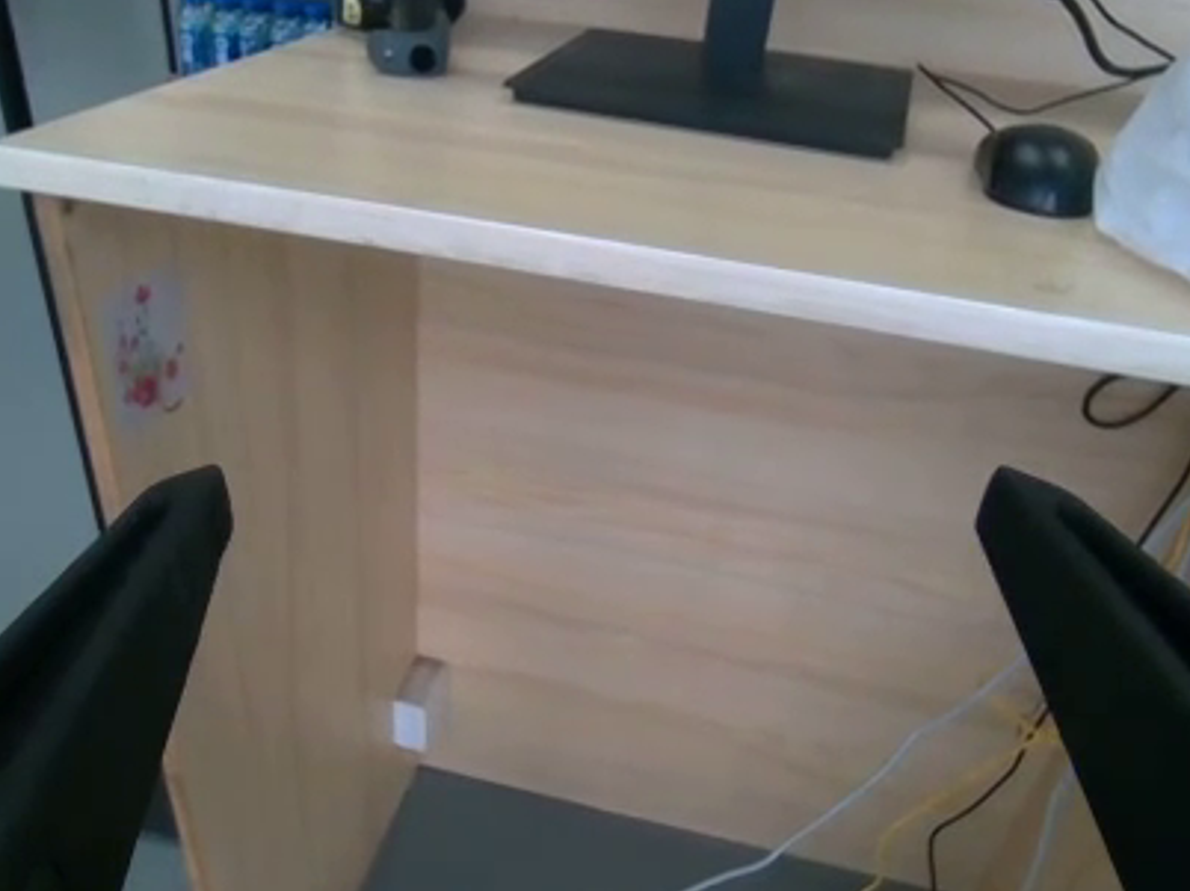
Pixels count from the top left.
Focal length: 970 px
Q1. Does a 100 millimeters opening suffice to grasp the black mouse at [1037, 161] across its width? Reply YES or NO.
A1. YES

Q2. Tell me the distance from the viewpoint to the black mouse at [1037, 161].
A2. Around 17.5 inches

